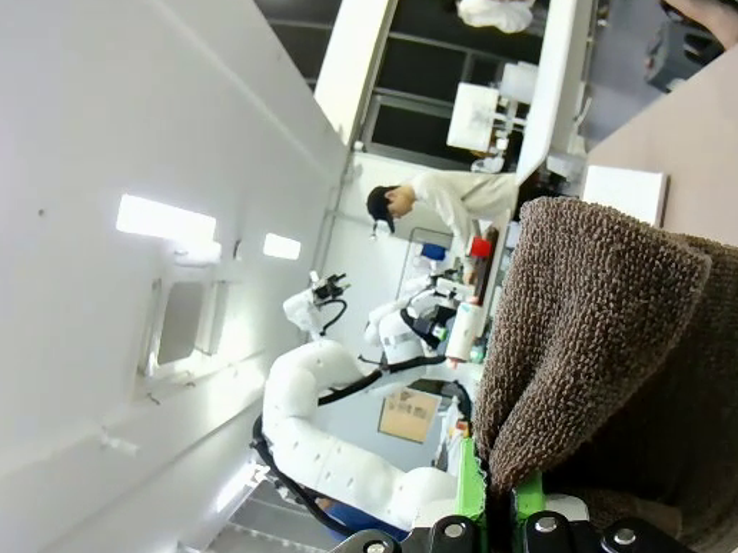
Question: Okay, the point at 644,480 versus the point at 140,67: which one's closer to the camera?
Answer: point at 644,480

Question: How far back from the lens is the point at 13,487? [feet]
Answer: 5.5

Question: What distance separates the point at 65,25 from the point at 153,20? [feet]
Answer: 2.0

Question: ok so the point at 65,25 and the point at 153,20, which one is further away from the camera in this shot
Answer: point at 153,20

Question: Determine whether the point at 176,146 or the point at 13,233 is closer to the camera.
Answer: point at 13,233

